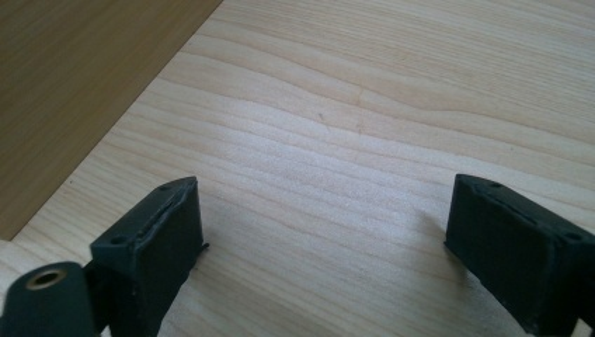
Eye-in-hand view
**Question:** Any idea how far the spot at (453, 222) is from the spot at (138, 108) in m?
**Answer:** 0.125

**Question:** In this image, which is closer: the spot at (313, 282) or the spot at (466, 97)?
**Answer:** spot at (313, 282)

**Question:** How far does the spot at (215, 233) sit from the spot at (313, 282) in m?
**Answer:** 0.036

